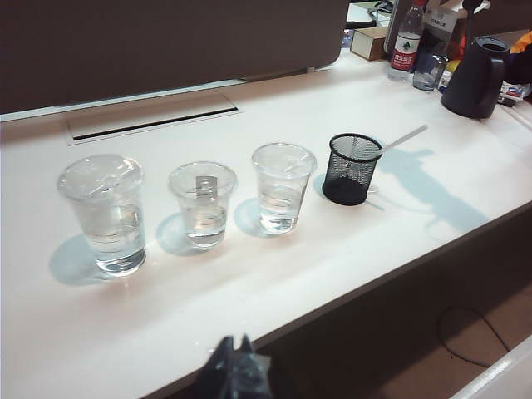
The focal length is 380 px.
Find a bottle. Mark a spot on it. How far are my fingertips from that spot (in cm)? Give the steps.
Where the fingertips would meet: at (236, 351), depth ≈ 9.5 cm
Bottle: at (411, 28), depth ≈ 107.7 cm
Forward = object depth − fingertip depth = 107.7 − 9.5 = 98.2 cm
Right of the fingertips ≈ 40.1 cm
Down from the fingertips ≈ -52.6 cm
Straight-line distance = √(forward² + right² + down²) = √(98.2² + 40.1² + (-52.6)²) = 118.4 cm
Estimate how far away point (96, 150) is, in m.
0.754
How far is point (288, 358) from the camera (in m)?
1.252
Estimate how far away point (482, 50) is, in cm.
91.3
